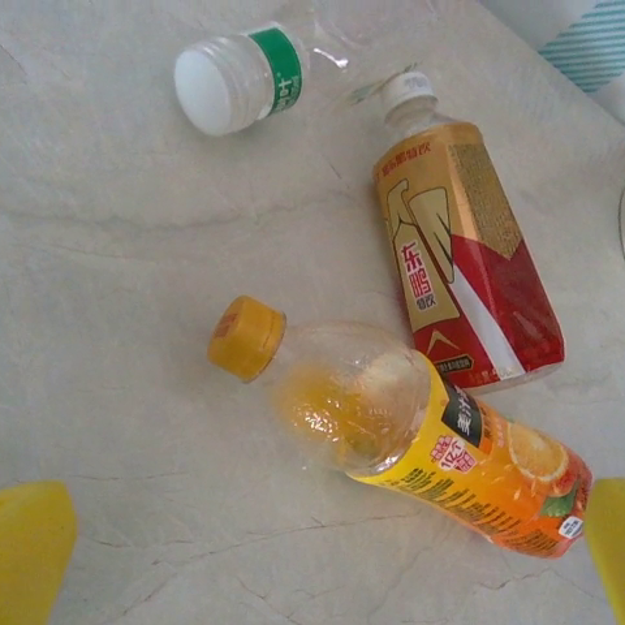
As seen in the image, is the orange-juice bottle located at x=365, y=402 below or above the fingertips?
Above.
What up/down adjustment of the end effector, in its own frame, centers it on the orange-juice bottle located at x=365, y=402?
Down 1.7 in.
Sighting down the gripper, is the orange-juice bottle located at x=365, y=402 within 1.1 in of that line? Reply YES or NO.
NO.
